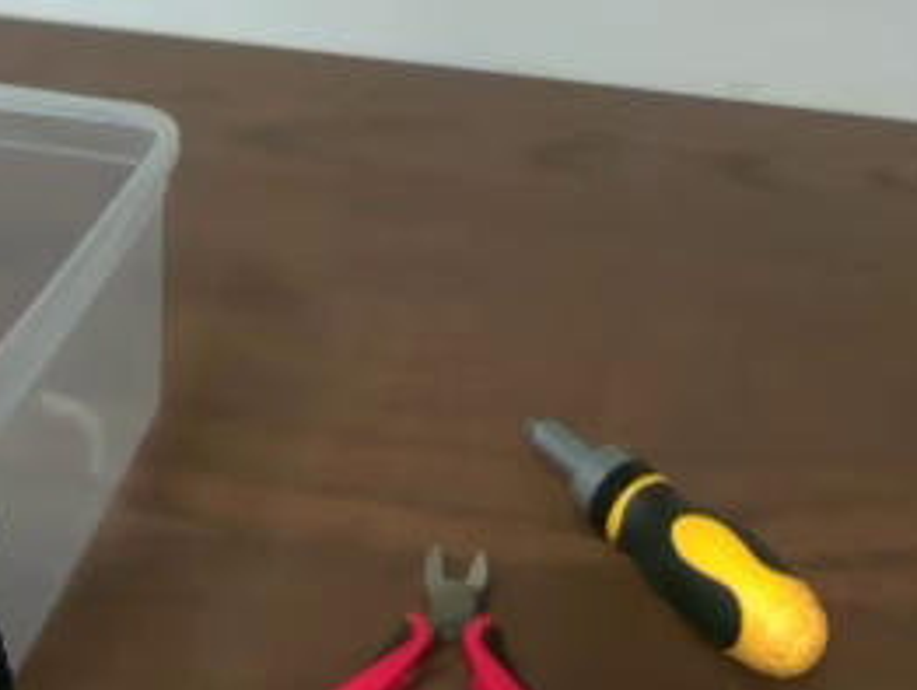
the stubby yellow-and-black screwdriver at (694, 562) - width = 2.5 centimetres
the stubby yellow-and-black screwdriver at (694, 562) distance to camera = 30.0 centimetres
